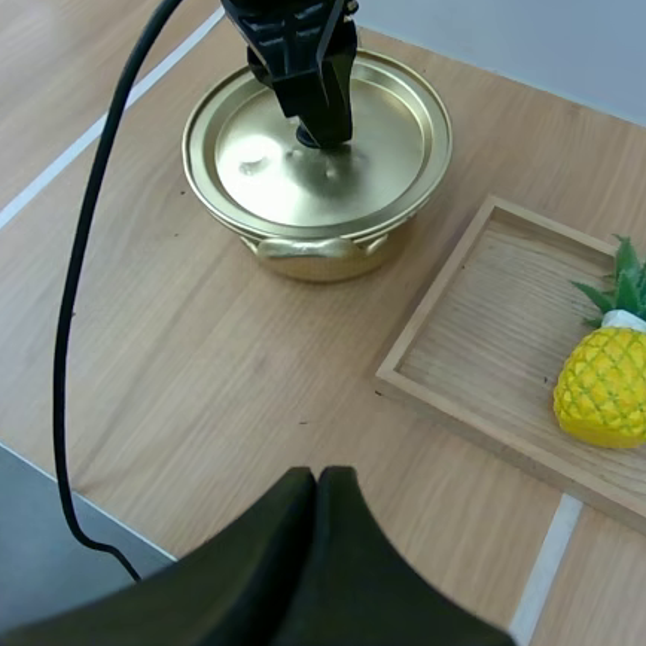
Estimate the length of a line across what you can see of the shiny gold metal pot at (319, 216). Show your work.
Actual span ≈ 15.8 cm
Edge pixels: (194, 189), (450, 150)
Span in pixels = √((450 - 194)² + (189 - 150)²) = 259 px
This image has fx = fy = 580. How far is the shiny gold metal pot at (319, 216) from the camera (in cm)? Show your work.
Depth = focal length · actual span / span in pixels = 580 · 15.8 / 259 = 35.4 cm
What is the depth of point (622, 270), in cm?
33.2
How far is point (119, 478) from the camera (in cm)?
33.9
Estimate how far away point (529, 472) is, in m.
0.336
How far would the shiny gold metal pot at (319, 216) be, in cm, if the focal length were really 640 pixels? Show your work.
Depth = focal length · actual span / span in pixels = 640 · 15.8 / 259 = 39.0 cm
